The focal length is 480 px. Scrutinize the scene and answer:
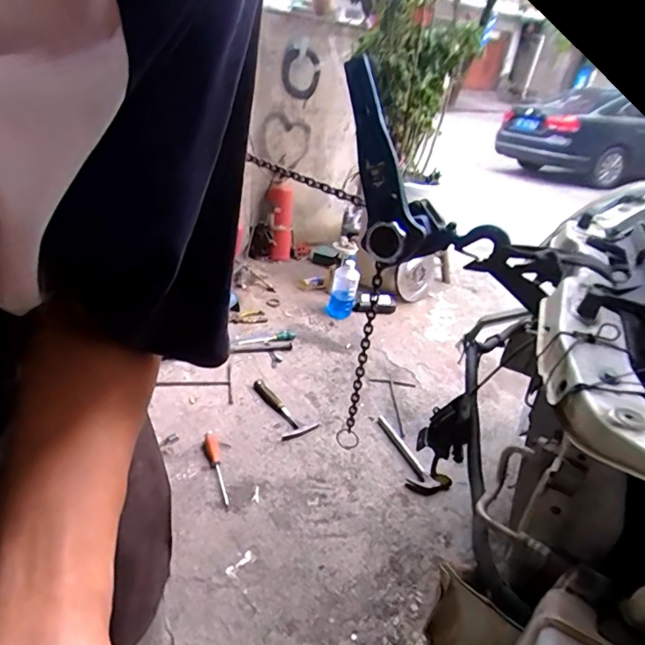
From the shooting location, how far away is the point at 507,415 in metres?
1.89

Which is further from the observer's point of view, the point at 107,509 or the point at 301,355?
the point at 301,355

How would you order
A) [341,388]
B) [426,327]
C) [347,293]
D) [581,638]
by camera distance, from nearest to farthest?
[581,638] < [341,388] < [347,293] < [426,327]

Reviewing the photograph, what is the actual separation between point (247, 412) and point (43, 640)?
1.49 m

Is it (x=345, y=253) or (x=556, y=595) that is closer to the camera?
(x=556, y=595)

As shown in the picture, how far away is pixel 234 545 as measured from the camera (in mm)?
1198

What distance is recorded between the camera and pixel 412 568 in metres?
1.20

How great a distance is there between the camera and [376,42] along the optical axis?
1817 millimetres

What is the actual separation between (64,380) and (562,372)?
45.3cm

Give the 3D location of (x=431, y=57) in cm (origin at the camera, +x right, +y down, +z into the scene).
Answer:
(41.8, -102.1, 183.9)

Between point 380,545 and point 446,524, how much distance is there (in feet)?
0.72

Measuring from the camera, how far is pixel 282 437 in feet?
5.22

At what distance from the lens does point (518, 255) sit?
0.78 m

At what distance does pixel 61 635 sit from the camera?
201 millimetres

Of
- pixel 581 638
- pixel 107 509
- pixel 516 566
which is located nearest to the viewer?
pixel 107 509

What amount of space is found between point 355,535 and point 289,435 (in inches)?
16.75

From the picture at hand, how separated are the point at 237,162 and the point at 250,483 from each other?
1.27 meters

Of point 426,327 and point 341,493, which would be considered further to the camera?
point 426,327

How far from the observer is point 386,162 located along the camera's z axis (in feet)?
2.47

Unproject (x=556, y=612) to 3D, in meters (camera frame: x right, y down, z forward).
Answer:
(0.219, 0.272, 0.448)

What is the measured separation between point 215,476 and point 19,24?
4.468 ft

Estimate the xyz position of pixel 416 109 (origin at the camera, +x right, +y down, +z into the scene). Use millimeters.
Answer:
(402, -906, 2031)

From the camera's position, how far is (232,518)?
1272 mm
